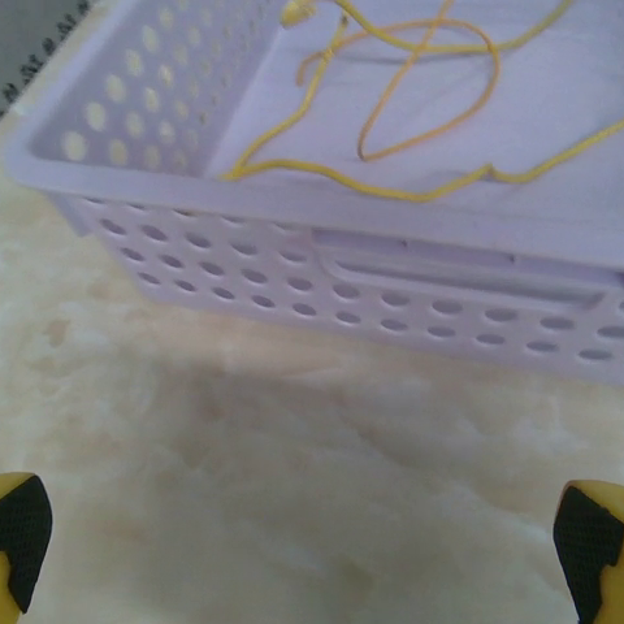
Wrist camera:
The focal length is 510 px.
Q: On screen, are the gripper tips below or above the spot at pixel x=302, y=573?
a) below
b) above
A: b
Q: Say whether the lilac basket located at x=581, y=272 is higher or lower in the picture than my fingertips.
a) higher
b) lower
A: a
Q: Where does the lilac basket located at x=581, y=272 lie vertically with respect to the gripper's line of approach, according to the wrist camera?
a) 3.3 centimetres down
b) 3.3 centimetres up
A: b
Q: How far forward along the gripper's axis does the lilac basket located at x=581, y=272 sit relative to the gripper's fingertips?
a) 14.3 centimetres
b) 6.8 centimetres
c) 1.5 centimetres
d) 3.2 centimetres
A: d
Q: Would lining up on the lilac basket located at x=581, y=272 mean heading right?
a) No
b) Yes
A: b
